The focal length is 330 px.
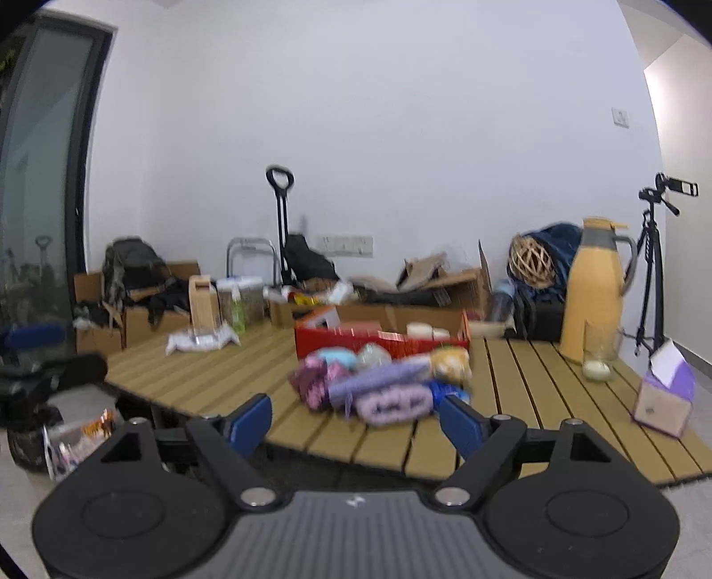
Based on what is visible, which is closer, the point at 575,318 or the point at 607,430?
the point at 607,430

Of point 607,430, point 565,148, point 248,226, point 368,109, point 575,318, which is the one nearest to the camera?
point 607,430

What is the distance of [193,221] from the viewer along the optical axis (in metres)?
1.601

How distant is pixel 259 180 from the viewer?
1.448 metres

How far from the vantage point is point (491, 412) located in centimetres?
44.0

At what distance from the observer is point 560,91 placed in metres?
0.963

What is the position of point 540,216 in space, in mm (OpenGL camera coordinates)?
(733, 425, -1143)

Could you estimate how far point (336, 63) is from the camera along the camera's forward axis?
47.27 inches

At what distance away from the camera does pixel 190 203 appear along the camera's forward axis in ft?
5.183

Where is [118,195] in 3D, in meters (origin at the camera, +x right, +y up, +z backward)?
(-1.455, 0.771, -1.523)

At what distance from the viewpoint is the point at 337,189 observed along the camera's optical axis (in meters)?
1.365

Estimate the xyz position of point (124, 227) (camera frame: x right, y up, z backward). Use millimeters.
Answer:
(-1432, 581, -1608)

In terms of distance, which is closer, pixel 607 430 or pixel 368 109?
pixel 607 430

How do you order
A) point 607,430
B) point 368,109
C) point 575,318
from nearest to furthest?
point 607,430
point 575,318
point 368,109

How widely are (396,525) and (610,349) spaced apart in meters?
0.624

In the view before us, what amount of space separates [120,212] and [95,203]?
19.5 cm

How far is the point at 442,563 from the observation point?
38mm

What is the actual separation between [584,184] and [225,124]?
174.0 cm

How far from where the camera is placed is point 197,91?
4.599ft

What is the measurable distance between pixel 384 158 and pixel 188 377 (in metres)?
1.151

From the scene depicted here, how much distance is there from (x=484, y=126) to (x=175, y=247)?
5.609ft

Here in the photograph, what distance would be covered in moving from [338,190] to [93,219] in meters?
1.470
